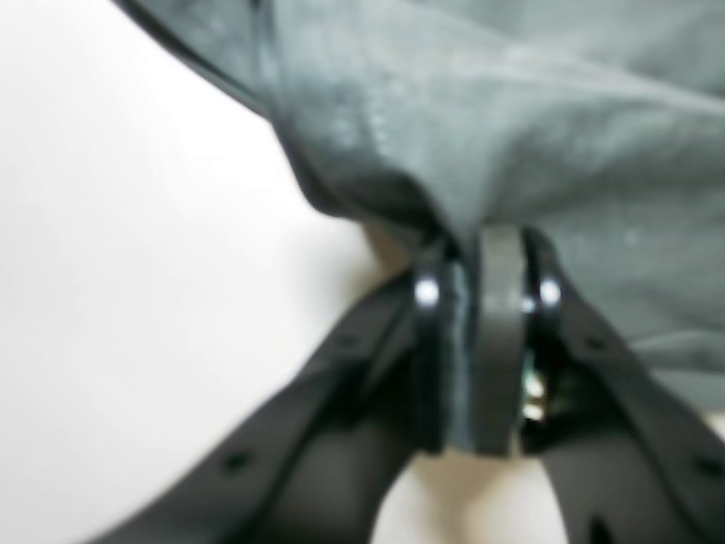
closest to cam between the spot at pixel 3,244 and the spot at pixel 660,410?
spot at pixel 660,410
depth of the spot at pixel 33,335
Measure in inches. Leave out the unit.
8.2
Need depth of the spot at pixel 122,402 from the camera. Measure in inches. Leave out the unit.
8.2
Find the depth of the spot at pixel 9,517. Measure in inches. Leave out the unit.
8.3
